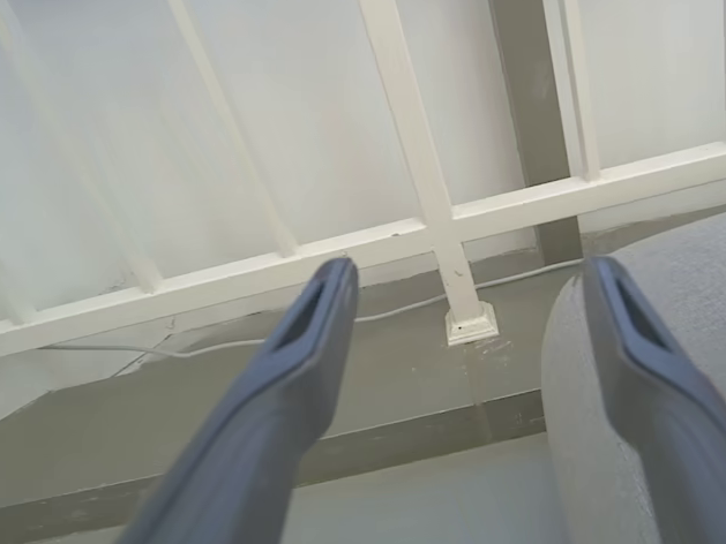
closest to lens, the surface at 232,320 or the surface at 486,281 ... The surface at 486,281.
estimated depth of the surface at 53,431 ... 0.933 metres.
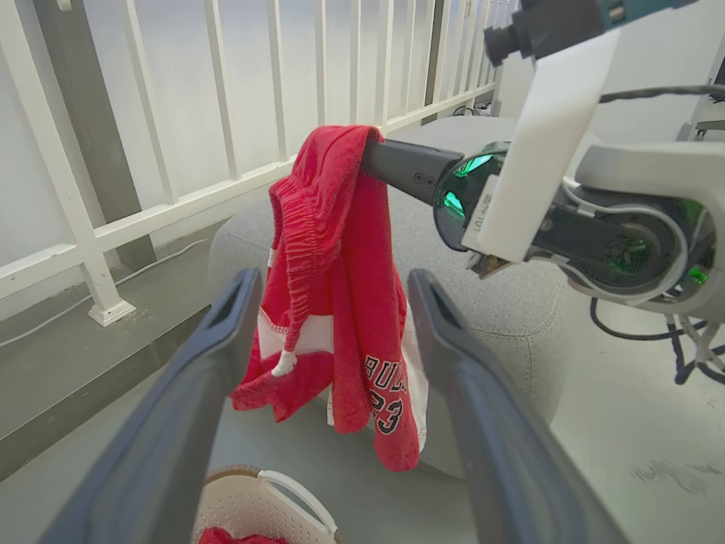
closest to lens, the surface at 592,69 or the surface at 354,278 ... The surface at 592,69.
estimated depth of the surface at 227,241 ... 0.564 metres.
